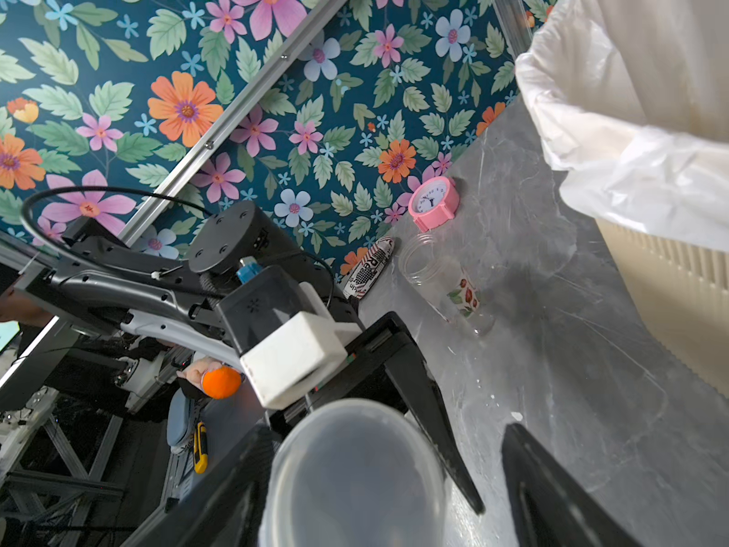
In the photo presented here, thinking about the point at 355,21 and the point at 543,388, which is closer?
the point at 543,388

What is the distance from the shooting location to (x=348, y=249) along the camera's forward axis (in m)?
0.820

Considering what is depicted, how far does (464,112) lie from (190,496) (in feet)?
2.794

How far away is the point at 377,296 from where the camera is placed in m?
0.651

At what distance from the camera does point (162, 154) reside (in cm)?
58.8

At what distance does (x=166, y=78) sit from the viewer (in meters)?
0.540

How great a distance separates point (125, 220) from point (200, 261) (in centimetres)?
53.8

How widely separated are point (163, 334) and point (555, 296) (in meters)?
0.489

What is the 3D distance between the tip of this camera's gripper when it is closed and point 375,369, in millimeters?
94

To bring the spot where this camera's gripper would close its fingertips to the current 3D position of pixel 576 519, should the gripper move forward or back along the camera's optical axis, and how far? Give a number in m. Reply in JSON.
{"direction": "back", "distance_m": 0.036}

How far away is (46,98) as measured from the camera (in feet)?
1.673

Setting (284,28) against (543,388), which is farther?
(284,28)

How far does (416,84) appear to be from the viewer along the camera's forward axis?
685 mm

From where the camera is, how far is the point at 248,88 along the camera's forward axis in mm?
558

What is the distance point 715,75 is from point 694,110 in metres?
0.022

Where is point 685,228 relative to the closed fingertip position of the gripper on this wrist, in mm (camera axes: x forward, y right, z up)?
(10, 112, 64)

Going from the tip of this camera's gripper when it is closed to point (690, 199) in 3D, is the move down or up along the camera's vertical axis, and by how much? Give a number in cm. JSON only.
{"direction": "up", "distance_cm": 7.2}

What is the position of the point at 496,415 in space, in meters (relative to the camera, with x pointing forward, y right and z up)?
(0.379, 0.166, -0.165)

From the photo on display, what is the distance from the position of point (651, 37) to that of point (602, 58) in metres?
0.047

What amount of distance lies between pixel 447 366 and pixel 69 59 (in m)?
0.738

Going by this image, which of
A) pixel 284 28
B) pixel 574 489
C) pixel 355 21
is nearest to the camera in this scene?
pixel 574 489

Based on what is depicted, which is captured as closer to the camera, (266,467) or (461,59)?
(266,467)

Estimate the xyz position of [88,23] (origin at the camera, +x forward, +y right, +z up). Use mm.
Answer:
(484, -424, 358)

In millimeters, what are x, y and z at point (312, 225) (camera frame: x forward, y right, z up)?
(759, -125, 112)

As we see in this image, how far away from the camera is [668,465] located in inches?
10.32

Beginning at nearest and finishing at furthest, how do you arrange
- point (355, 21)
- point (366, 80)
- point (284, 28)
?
point (284, 28) → point (355, 21) → point (366, 80)

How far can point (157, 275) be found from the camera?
31.4 cm
